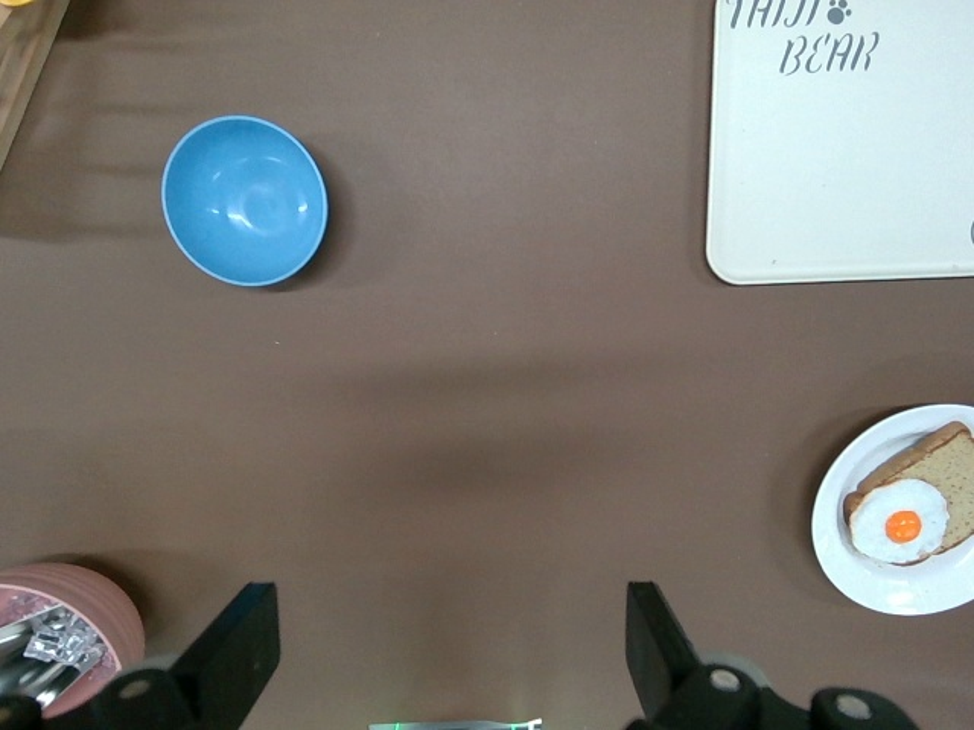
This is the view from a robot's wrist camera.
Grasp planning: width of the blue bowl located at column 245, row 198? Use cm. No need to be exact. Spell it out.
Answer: thirteen centimetres
